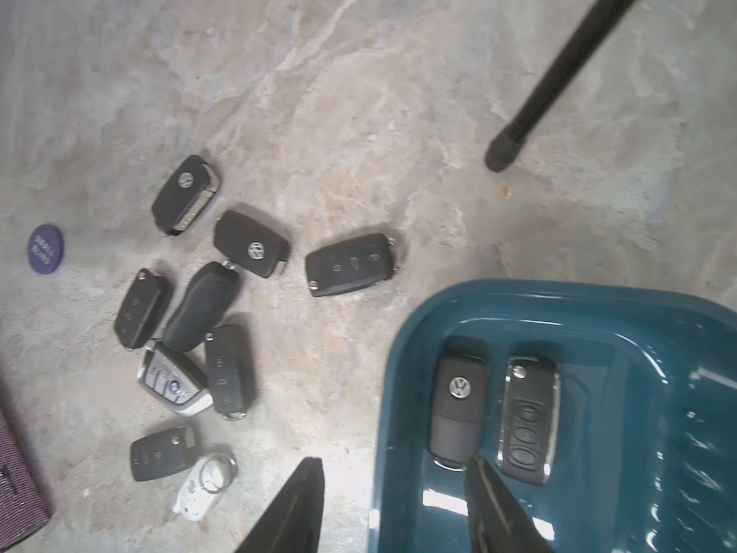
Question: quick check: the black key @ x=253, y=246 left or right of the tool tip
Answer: Left

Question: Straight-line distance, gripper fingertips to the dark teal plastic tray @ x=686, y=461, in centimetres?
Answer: ~17.9 cm

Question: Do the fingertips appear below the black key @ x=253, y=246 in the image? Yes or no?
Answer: Yes

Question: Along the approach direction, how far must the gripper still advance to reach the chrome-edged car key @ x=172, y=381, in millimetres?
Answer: ~140 mm

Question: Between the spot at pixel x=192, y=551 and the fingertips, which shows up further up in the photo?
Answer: The fingertips

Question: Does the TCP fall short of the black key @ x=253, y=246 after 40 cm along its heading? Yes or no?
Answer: No

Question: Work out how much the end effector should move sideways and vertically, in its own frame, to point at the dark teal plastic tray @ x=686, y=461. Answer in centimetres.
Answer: 16.0 cm to the right / 6.4 cm down

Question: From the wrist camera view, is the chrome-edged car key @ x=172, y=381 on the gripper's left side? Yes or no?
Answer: Yes

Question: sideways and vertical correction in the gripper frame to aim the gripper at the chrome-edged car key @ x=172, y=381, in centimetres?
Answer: 18.8 cm to the left / 9.2 cm down

